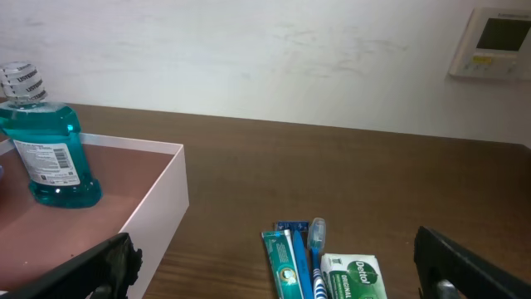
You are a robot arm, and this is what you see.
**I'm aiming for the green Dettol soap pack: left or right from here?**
Right.

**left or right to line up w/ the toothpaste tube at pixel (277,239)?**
Right.

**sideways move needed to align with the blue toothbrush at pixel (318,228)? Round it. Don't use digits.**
Six centimetres right.

